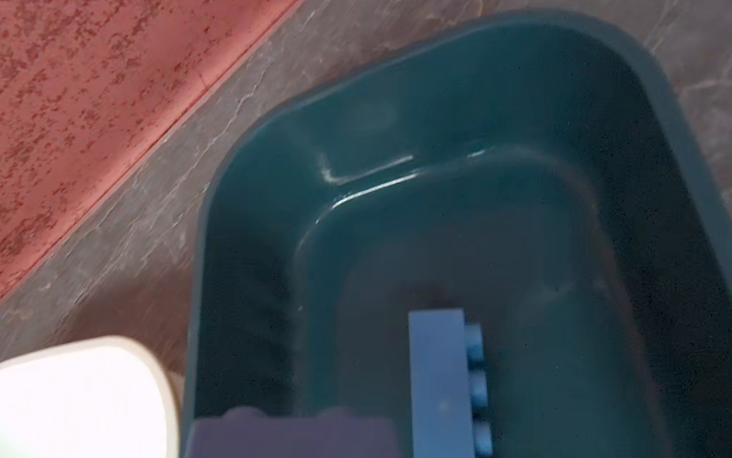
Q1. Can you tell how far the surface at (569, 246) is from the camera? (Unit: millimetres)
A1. 202 millimetres.

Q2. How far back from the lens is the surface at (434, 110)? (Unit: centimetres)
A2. 21.0 centimetres.

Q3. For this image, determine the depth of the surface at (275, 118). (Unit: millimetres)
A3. 204 millimetres.

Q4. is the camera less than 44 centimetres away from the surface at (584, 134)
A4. Yes.

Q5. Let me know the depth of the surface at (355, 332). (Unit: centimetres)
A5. 21.9 centimetres.

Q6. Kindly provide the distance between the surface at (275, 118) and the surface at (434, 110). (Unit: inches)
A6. 2.6 inches.

